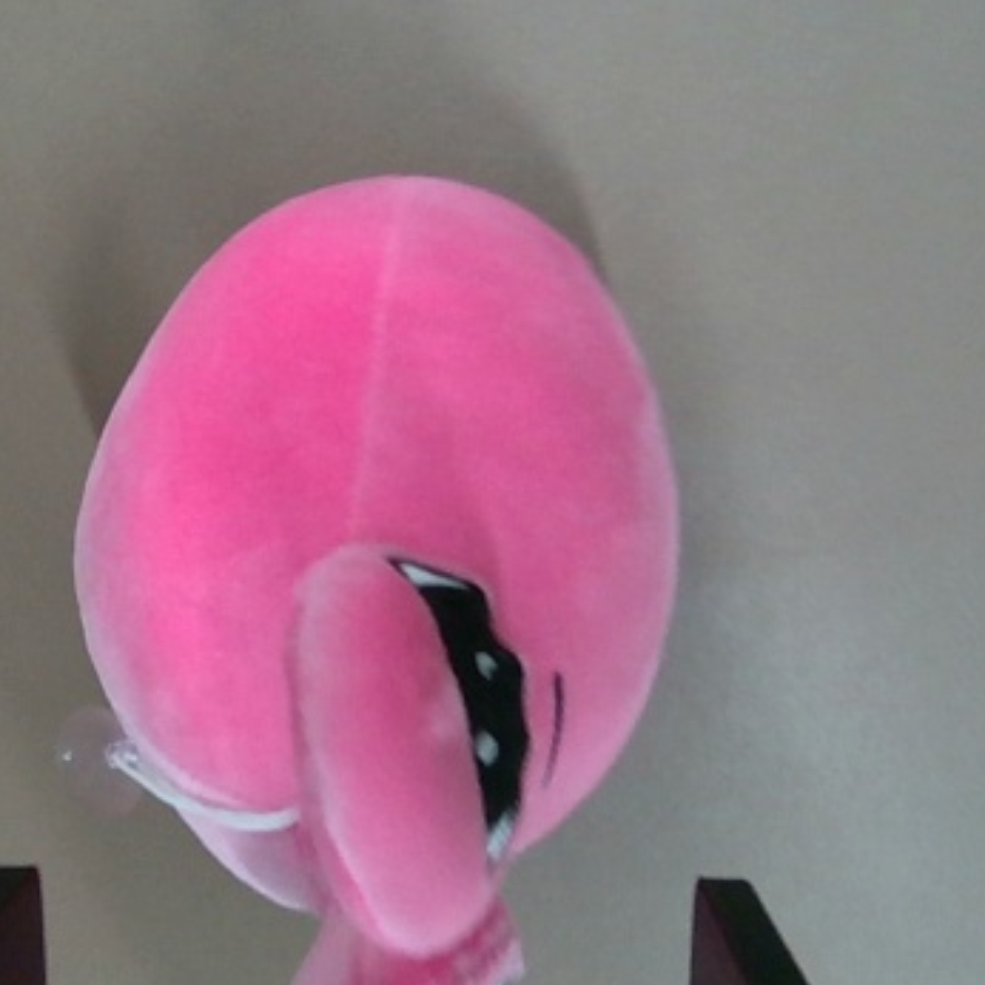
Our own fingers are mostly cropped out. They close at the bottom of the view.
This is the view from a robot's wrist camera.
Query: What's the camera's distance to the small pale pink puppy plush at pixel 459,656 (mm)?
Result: About 172 millimeters.
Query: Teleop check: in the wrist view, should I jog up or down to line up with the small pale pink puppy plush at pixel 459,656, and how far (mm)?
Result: Should be 41 millimeters up.
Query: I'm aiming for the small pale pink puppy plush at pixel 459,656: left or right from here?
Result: Going by the photo, right.
